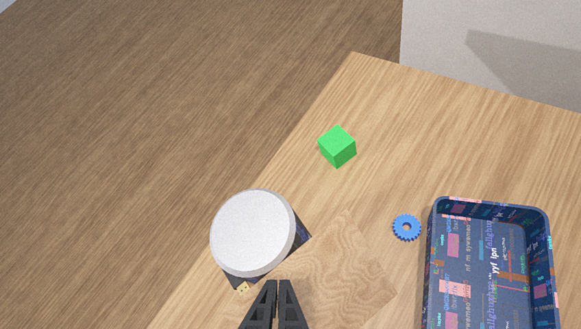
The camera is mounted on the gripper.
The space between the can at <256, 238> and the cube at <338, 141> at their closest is 3 in.
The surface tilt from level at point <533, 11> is 90°.
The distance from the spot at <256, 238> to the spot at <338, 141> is 6 in.
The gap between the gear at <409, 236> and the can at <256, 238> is 3 in.
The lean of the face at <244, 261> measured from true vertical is 90°.
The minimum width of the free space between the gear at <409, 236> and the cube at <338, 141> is 4 in.
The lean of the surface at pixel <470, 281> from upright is 90°.
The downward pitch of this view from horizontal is 58°.
